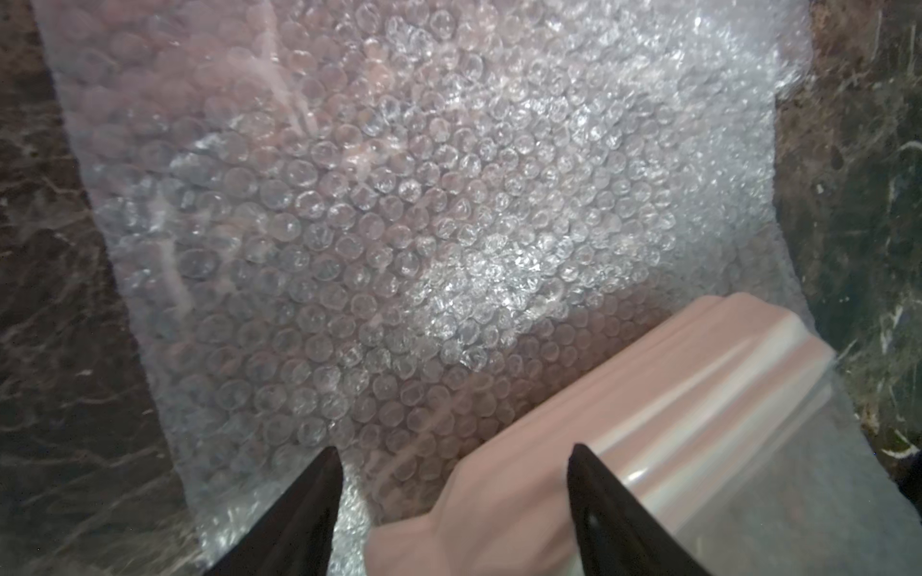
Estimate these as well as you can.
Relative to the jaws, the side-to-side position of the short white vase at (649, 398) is sixty-eight millimetres right.
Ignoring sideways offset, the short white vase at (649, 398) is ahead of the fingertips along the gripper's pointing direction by twenty millimetres.
